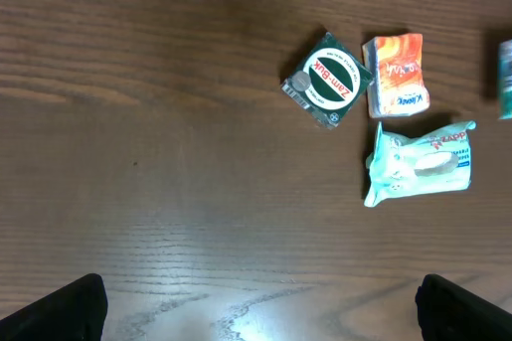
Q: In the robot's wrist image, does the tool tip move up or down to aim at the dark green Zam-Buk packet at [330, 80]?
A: Move up in the image.
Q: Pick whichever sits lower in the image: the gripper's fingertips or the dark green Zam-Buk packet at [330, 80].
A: The gripper's fingertips are lower in the image.
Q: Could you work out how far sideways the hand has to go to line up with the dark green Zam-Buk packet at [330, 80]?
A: Something like 66mm right.
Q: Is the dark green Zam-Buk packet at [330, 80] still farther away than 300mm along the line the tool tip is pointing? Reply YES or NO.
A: NO
